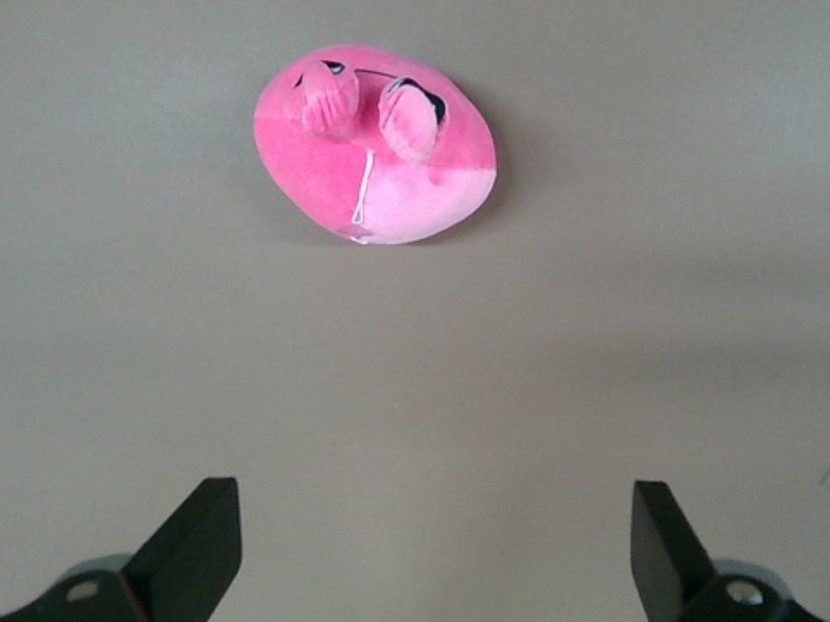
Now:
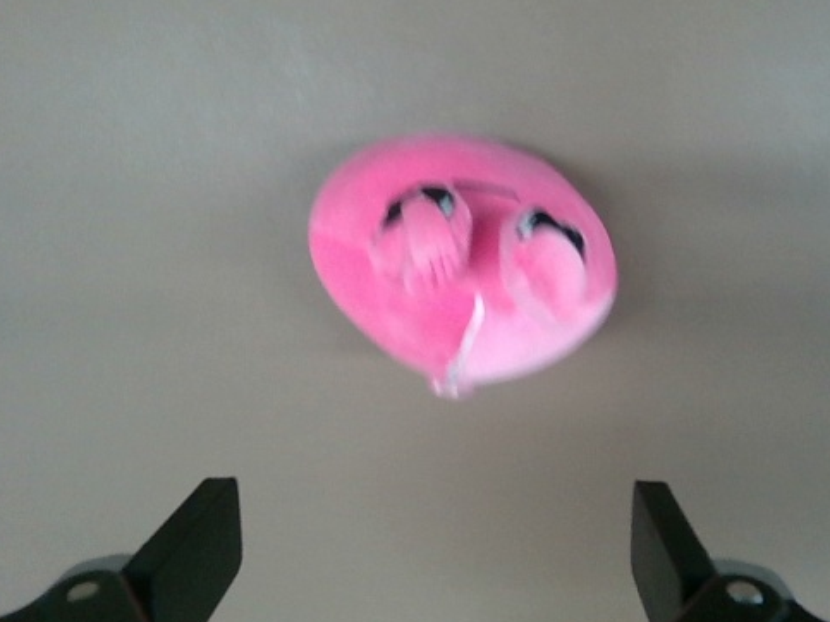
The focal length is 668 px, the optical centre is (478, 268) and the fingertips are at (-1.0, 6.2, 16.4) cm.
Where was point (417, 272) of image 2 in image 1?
[310, 109]
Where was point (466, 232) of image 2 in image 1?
[355, 95]
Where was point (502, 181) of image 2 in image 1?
[393, 70]
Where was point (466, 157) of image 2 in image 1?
[367, 54]
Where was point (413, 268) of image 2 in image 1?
[307, 107]
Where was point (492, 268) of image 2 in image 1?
[375, 124]
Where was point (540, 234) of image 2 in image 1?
[403, 89]
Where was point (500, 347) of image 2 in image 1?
[388, 193]
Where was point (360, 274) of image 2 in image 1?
[286, 145]
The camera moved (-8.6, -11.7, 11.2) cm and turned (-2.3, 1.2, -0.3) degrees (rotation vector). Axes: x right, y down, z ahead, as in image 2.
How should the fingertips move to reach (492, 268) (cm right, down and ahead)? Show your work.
In image 1: (375, 124)
Lens distortion: small
Corrected for the turn = (375, 124) rotated by (2.3, -1.2, 0.3) degrees = (360, 95)
Disparity in y = 95 − 268 = -173 px
Pixels from centre = 95 − 268 = -173 px
Depth = (focal length × move down − pixels from centre × move ahead) / disparity = (668 × (-11.7) − (-173) × 11.2) / (-173) = (-7815.6 − (-1937.6)) / (-173) = -5878 / (-173) = 34.0 cm
Right of the camera = (x − centre x) × depth / focal length = (492 − 478) × 34.0 / 668 = 0.7 cm
Down from the camera = (y − centre y) × depth / focal length = (268 − 268) × 34.0 / 668 = 0.0 cm
Offset = (right, down, depth) − fingertips = (0.7, 0.0, 34.0) − (-1.0, 6.2, 16.4) = (1.7, -6.2, 17.6) cm
Would the fingertips close on that exact spot? no
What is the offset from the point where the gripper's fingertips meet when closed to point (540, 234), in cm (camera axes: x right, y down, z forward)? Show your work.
In image 1: (403, 89)
Lens distortion: small
Corrected for the turn = (403, 89) rotated by (2.3, -1.2, 0.3) degrees = (389, 59)
Disparity in y = 59 − 234 = -175 px
Pixels from centre = 59 − 268 = -209 px
Depth = (focal length × move down − pixels from centre × move ahead) / disparity = (668 × (-11.7) − (-209) × 11.2) / (-175) = (-7815.6 − (-2340.8)) / (-175) = -5474.8 / (-175) = 31.3 cm
Right of the camera = (x − centre x) × depth / focal length = (540 − 478) × 31.3 / 668 = 2.9 cm
Down from the camera = (y − centre y) × depth / focal length = (234 − 268) × 31.3 / 668 = -1.6 cm
Offset = (right, down, depth) − fingertips = (2.9, -1.6, 31.3) − (-1.0, 6.2, 16.4) = (3.9, -7.8, 14.9) cm
Would the fingertips close on that exact spot? no
